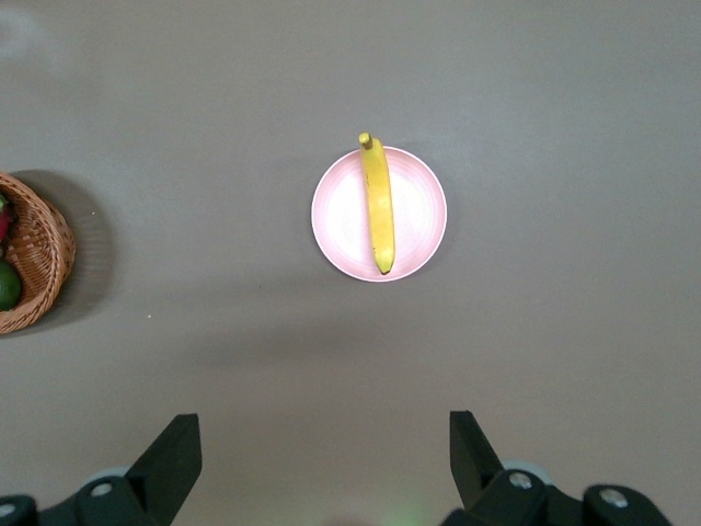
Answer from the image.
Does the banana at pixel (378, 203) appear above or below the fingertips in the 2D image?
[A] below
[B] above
[B]
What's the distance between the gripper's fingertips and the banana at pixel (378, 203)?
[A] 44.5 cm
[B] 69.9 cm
[A]
